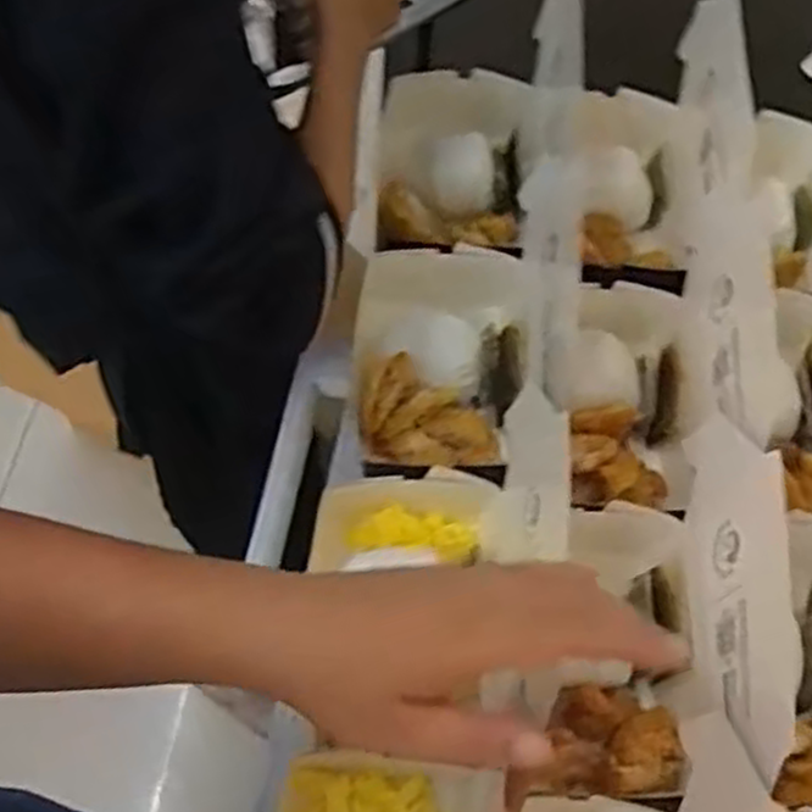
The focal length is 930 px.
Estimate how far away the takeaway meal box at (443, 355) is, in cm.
71.8
